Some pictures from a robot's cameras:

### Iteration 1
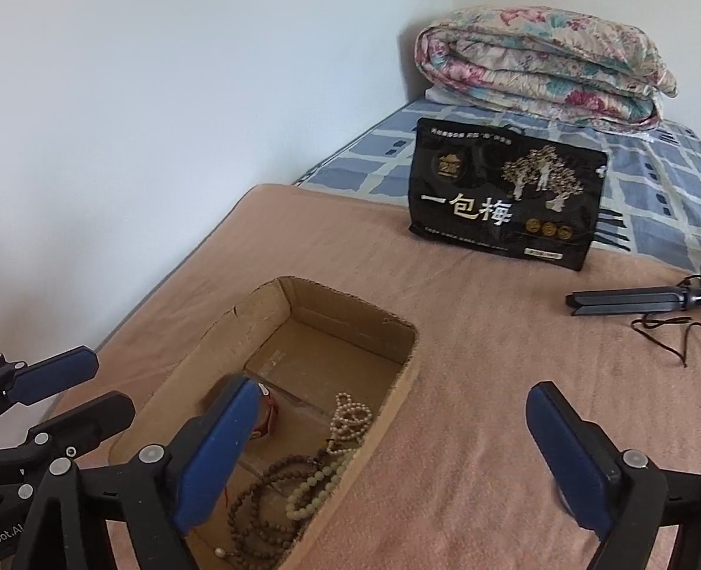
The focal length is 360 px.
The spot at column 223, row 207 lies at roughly 22.3 inches from the camera.
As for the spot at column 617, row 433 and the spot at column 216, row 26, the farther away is the spot at column 216, row 26.

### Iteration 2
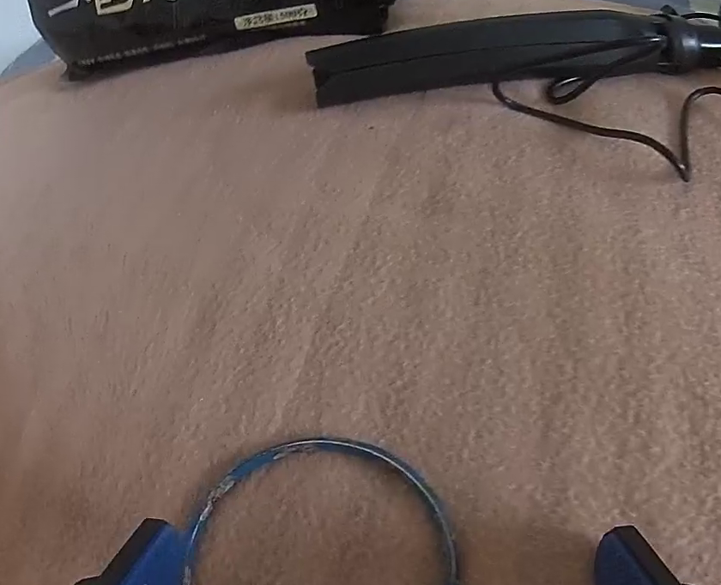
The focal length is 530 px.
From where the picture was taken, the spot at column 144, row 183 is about 8.8 inches away.
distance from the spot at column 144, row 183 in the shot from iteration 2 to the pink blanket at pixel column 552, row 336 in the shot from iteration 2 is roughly 7.2 inches
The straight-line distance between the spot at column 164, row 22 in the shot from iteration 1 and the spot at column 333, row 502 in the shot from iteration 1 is 22.4 inches.
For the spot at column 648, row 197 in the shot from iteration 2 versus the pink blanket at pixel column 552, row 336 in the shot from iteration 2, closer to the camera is the pink blanket at pixel column 552, row 336 in the shot from iteration 2.
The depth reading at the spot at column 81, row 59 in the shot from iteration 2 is 11.9 inches.
